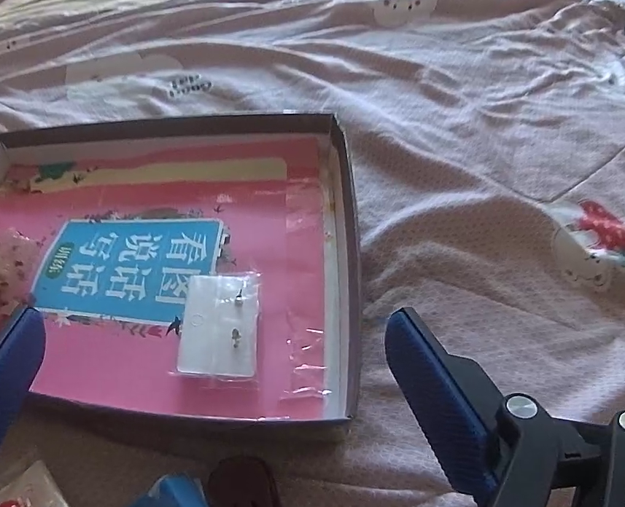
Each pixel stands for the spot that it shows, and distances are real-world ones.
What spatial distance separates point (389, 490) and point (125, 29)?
1.953 feet

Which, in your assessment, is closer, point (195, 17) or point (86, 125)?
point (86, 125)

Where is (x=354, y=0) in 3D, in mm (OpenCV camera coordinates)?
(66, -315, 504)

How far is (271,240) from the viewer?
0.944 feet

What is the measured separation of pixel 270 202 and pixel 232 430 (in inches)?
6.69

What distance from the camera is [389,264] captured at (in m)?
0.272

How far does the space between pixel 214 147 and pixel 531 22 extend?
0.478 meters

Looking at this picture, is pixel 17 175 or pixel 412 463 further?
pixel 17 175

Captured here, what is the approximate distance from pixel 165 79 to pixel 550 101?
399 mm

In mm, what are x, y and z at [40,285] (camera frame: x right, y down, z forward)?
(-176, 26, 255)

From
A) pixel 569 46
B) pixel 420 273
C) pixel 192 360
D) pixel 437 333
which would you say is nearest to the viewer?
pixel 192 360

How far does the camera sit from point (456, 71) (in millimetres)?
417

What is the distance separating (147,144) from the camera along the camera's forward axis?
1.094ft

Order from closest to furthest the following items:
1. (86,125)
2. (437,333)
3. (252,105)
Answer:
(437,333) → (86,125) → (252,105)

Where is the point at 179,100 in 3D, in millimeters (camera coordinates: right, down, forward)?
(-125, -147, 398)

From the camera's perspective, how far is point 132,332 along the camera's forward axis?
24.0cm

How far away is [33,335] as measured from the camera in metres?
0.098

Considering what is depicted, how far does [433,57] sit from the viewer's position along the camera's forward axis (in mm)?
439

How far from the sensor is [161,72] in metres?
0.433

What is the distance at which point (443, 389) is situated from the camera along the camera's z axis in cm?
9.1

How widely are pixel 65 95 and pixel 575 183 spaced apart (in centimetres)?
50.9

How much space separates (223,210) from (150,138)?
9.3 centimetres
